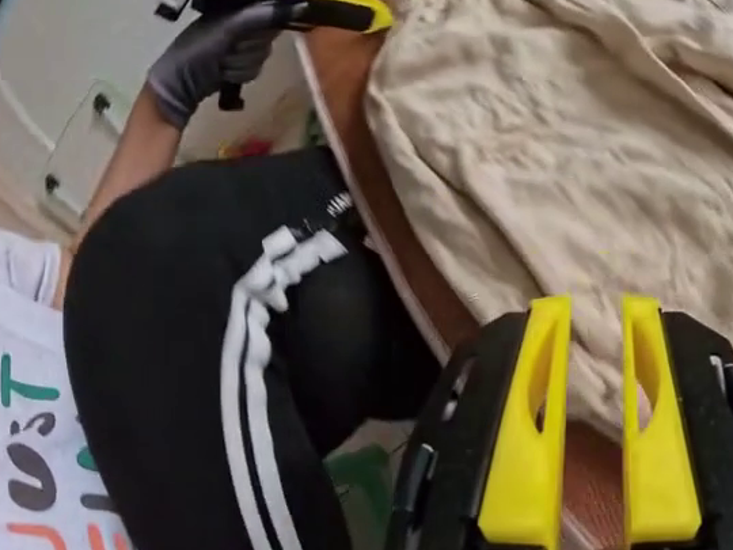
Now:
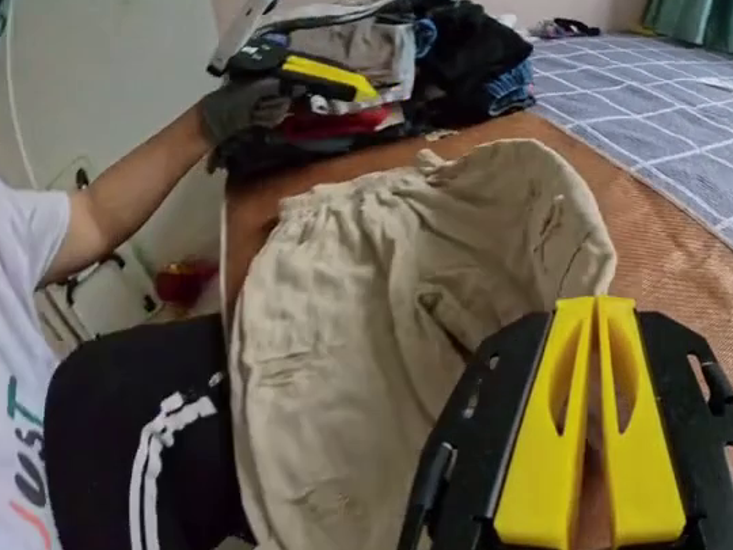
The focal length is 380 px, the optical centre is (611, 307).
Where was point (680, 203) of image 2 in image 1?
out of view
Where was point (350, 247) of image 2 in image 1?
[519, 17]
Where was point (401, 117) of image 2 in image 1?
out of view
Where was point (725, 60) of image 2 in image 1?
out of view
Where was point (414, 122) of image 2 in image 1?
out of view
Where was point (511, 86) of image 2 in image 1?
out of view
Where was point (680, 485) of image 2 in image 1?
on the gripper
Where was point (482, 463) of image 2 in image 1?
on the gripper
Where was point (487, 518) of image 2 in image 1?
on the gripper
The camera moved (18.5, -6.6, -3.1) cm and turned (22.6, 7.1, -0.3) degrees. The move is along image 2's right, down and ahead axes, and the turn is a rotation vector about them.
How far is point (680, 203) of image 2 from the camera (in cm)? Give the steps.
Same point in image 1: out of view, so can't triangulate
Estimated depth ≈ 56.5 cm
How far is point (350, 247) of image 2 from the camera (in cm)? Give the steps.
Same point in image 1: (519, 17)
Lens distortion: too large to triangulate
Estimated depth ≈ 39.0 cm
